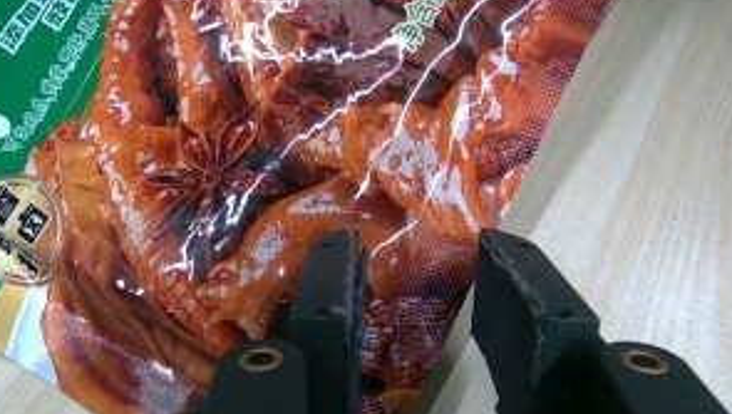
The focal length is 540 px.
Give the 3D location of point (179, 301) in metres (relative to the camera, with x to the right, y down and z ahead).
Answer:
(-0.038, 0.019, 0.109)

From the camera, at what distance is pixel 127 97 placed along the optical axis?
0.125 meters

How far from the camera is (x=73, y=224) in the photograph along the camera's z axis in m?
0.116

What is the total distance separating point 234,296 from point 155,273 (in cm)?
1.8

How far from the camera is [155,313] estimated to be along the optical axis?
0.360ft

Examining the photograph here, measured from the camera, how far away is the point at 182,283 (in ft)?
0.361

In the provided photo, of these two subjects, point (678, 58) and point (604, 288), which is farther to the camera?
point (678, 58)

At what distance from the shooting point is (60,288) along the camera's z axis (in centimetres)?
11.4

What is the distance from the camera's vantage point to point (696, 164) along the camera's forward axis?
143 millimetres

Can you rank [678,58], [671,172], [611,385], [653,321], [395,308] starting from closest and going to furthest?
[611,385], [395,308], [653,321], [671,172], [678,58]

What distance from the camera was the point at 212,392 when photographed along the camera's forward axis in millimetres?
60

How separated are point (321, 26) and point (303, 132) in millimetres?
25

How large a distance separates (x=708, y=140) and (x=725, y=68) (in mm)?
29

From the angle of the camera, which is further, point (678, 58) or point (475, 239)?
point (678, 58)

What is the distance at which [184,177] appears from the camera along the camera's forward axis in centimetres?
11.7

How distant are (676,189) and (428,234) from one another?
0.078 m

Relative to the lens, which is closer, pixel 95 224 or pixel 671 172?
pixel 95 224

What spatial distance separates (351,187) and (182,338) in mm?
46

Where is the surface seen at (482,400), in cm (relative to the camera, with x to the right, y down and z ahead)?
(2.5, 4.1, 11.2)

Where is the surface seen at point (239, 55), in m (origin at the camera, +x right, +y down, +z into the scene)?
(-0.028, -0.034, 0.123)

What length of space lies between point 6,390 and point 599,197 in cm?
14.4

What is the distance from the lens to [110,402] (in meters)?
0.108

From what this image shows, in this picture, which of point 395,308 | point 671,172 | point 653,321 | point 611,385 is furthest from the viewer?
point 671,172
